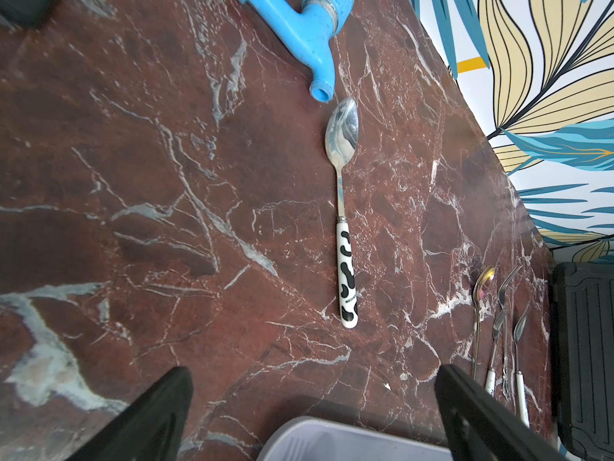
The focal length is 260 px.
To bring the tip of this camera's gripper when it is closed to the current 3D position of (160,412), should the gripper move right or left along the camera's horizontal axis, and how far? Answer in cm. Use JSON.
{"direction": "left", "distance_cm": 4.6}

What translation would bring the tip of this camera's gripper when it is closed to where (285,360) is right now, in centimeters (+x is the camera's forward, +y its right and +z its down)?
(9.5, -1.8, 3.9)

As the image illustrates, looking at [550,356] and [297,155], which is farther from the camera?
[550,356]

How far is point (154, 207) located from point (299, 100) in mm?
136

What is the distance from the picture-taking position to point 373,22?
0.28 meters

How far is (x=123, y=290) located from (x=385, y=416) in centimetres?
24.5

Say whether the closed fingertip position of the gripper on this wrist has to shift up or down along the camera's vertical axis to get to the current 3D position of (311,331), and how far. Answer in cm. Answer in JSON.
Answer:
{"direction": "down", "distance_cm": 2.5}

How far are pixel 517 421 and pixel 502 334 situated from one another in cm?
46.3

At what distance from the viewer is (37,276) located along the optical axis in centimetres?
12.1

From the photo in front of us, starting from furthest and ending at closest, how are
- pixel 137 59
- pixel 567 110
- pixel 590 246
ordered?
1. pixel 590 246
2. pixel 567 110
3. pixel 137 59

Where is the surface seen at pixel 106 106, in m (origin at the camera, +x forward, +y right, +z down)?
(0.140, -0.107, -0.062)

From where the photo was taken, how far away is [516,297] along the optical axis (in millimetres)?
473

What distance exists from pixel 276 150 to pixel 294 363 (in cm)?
15.1

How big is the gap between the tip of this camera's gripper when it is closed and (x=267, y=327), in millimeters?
94

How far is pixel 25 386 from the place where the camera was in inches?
4.58

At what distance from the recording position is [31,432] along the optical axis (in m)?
0.12

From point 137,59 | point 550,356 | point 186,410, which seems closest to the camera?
point 186,410

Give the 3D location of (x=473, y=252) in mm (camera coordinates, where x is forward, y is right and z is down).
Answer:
(383, 251, 31)

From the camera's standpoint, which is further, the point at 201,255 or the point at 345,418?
the point at 345,418

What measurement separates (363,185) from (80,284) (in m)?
0.22

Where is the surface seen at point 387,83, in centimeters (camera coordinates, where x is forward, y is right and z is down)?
(28.7, 9.1, -15.4)

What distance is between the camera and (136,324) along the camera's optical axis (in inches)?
5.53

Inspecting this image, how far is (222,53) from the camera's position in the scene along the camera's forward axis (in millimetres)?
179

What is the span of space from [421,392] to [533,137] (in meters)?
0.46

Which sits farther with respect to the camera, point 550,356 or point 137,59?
point 550,356

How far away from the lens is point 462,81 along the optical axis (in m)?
0.42

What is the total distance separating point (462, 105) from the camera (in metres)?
0.40
